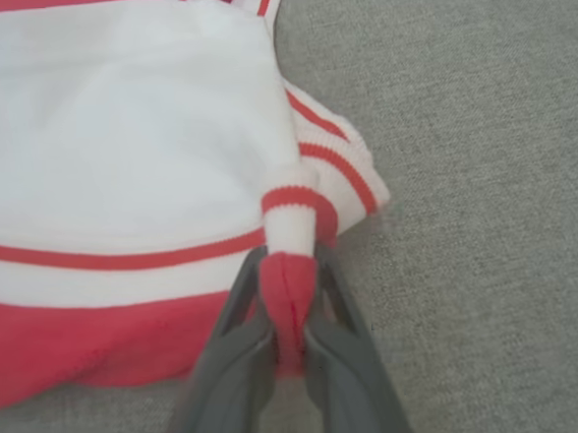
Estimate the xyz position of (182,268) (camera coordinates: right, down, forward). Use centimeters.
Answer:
(-2.7, 1.3, 12.9)

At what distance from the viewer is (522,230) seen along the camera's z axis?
0.134 m

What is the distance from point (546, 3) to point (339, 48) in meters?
0.080

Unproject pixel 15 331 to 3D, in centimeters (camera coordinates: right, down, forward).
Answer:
(-6.8, 2.9, 12.5)

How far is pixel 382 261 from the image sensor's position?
13.6cm

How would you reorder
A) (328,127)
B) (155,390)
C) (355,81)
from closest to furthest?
1. (155,390)
2. (328,127)
3. (355,81)

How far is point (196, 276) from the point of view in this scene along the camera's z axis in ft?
0.415

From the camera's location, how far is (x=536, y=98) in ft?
0.523

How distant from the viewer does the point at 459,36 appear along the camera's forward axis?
7.18 inches

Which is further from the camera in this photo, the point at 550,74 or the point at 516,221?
the point at 550,74

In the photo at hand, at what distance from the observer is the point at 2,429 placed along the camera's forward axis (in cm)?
12.8

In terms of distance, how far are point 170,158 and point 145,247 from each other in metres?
0.030

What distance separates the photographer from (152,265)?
13.1 cm

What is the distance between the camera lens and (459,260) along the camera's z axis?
132 millimetres

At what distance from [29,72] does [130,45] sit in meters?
0.034

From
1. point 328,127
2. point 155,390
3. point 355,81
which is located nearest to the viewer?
point 155,390

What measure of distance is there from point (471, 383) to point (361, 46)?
127mm

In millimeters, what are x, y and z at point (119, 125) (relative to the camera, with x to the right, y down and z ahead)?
(-52, -28, 160)

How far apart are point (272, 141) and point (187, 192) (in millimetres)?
28

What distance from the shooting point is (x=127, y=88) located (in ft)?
0.545

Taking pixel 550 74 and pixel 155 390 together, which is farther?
pixel 550 74

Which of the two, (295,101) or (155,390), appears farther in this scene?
(295,101)

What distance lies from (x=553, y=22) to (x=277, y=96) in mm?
109
